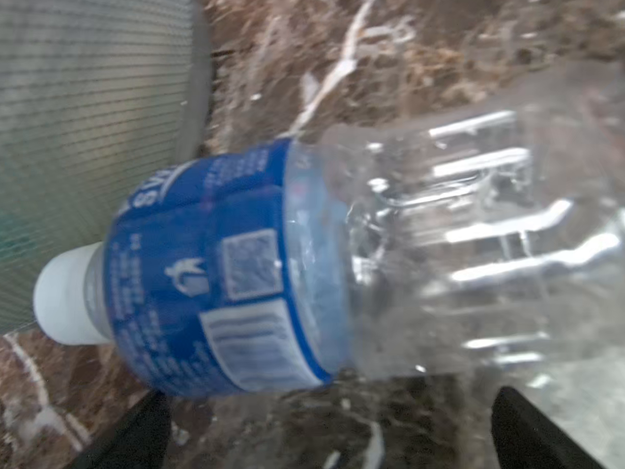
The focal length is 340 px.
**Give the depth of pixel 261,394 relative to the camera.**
13.5 cm

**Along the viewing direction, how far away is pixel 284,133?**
14.4 cm

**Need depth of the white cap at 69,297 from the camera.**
8.8 cm

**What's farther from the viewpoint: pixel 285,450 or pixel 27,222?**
pixel 285,450

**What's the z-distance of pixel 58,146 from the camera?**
10.0 cm

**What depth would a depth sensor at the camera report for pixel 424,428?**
11.7 cm

